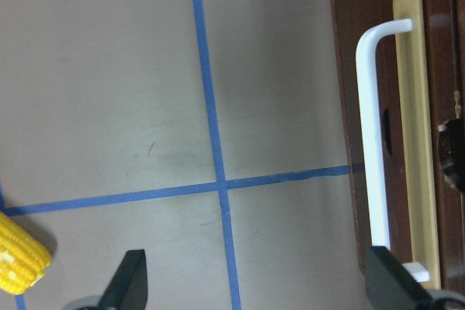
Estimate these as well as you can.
Query: What's the lateral misalignment of the white handle at (367, 43) relative to the jaws?
(1) left by 0.07 m
(2) right by 0.07 m
Result: 2
Query: What's the camera's distance to the white handle at (367, 43)?
(1) 0.10 m
(2) 0.21 m
Result: 2
